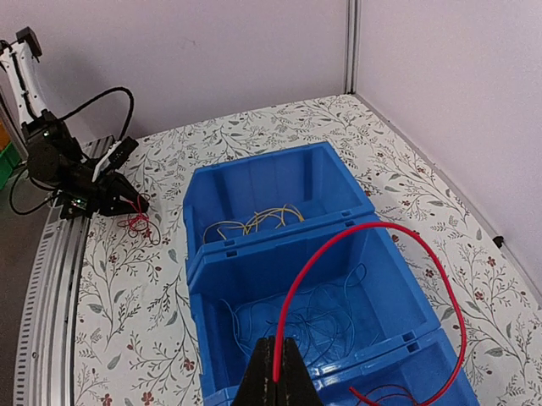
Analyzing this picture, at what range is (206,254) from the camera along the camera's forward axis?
29.9cm

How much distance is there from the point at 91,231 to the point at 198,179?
0.274 metres

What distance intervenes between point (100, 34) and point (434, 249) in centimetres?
85.2

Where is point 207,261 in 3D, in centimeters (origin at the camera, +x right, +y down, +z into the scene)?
(-6.7, 6.4, 29.4)

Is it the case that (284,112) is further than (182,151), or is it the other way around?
(284,112)

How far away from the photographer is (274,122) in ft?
2.283

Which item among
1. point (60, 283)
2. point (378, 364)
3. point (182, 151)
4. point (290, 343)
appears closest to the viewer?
point (290, 343)

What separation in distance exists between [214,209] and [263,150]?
0.217m

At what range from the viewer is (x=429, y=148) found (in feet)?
1.875

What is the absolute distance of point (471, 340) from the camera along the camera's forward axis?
0.294 metres

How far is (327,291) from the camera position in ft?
1.221

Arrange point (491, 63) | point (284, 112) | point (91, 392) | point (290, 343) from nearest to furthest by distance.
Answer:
1. point (290, 343)
2. point (91, 392)
3. point (491, 63)
4. point (284, 112)

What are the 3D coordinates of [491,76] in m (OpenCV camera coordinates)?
(0.363, -0.206, 0.350)

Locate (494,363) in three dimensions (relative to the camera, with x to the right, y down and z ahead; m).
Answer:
(0.297, 0.217, 0.263)

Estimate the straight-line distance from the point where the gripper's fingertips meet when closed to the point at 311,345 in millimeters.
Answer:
265

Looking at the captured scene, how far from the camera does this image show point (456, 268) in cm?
37.4

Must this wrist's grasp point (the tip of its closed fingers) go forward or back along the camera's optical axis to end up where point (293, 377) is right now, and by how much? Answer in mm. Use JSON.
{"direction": "back", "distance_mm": 27}

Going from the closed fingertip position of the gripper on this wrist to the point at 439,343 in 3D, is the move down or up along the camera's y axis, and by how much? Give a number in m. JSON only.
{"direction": "down", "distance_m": 0.076}

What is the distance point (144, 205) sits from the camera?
0.475 meters

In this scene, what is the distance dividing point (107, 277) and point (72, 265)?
9.6 centimetres

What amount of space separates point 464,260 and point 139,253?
1.741 feet

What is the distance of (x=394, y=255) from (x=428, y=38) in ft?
1.524

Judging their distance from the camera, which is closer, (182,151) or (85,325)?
(85,325)

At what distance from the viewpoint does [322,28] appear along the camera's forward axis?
2.276 ft

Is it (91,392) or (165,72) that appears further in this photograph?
(165,72)

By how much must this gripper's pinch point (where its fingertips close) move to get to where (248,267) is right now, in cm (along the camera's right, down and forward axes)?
(-2.7, 2.2, 22.2)

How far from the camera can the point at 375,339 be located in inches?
12.48
